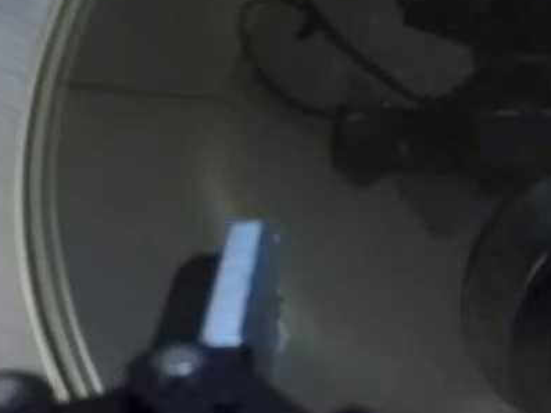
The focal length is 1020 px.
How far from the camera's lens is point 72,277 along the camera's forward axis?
0.754 feet

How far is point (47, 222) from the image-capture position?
222mm

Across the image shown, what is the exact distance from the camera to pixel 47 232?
22.3 cm

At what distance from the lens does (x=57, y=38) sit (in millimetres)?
209

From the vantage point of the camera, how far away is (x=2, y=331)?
1.212ft

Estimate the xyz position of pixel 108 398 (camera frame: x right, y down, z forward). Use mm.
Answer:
(-19, 22, 121)

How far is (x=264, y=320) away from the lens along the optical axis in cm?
13.5

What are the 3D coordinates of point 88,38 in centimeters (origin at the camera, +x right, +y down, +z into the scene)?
(-3.8, -3.5, 21.3)

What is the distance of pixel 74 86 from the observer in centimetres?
21.6

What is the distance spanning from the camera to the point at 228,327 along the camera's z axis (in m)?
0.127

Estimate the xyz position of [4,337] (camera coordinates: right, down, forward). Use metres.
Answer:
(-0.094, 0.045, 0.370)

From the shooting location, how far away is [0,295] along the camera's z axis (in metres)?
0.364
